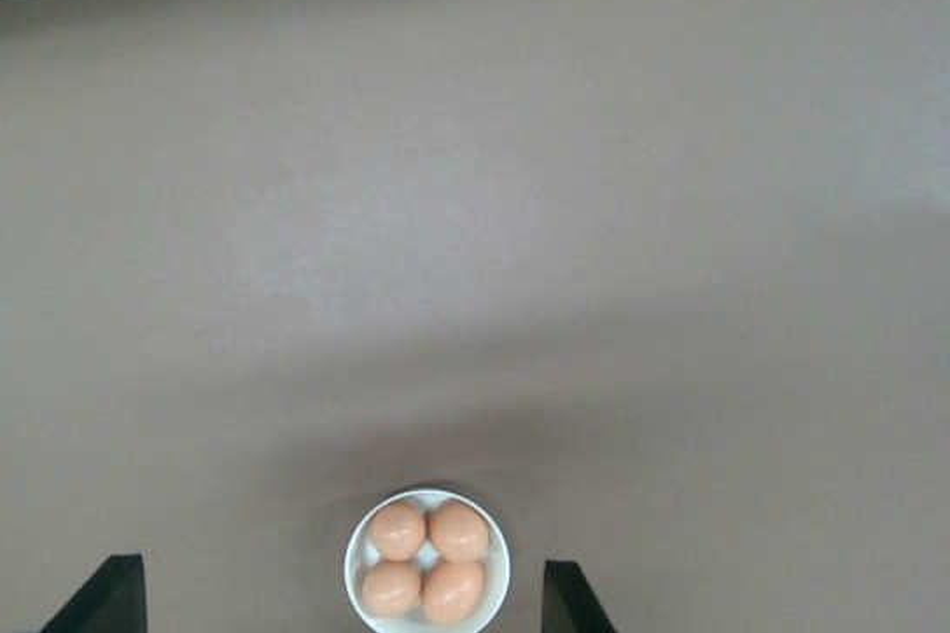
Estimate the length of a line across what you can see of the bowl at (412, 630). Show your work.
Actual size ≈ 12.3 cm
Edges: (343, 568), (509, 568)
Size in pixels = 509 - 343 = 166 px
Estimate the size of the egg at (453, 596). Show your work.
Actual size ≈ 4.2 cm
Edges: (453, 563), (453, 623)
Size in pixels = 623 - 563 = 60 px
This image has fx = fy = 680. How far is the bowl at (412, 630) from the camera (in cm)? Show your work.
Depth = focal length · actual size / size in pixels = 680 · 12.3 / 166 = 50.4 cm
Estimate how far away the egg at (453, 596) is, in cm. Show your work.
Depth = focal length · actual size / size in pixels = 680 · 4.2 / 60 = 47.6 cm
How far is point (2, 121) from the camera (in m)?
0.514
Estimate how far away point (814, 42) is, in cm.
51.0
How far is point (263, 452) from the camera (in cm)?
53.0
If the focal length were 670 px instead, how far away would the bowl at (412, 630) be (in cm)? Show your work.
Depth = focal length · actual size / size in pixels = 670 · 12.3 / 166 = 49.6 cm
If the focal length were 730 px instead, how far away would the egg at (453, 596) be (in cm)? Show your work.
Depth = focal length · actual size / size in pixels = 730 · 4.2 / 60 = 51.1 cm
